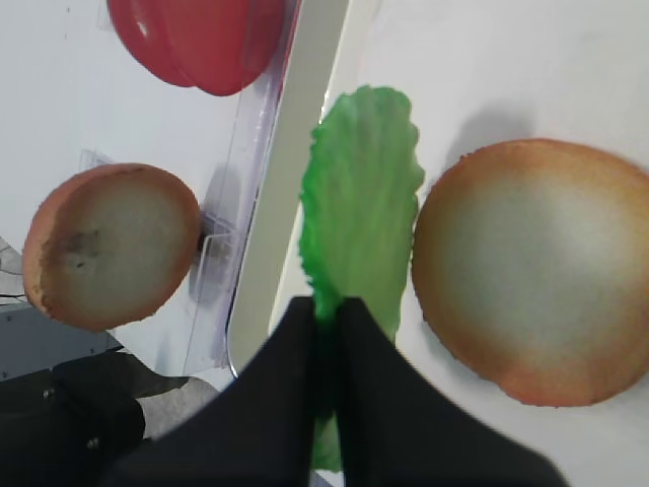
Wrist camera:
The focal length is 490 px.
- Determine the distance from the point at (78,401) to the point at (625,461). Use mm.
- 367 mm.
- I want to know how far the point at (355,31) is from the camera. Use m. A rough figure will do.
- 0.24 m.
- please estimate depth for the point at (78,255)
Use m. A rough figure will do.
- 0.24 m.
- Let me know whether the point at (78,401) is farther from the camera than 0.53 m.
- No.
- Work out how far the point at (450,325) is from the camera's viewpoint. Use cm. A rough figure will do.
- 20 cm.
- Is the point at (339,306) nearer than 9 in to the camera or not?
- Yes.
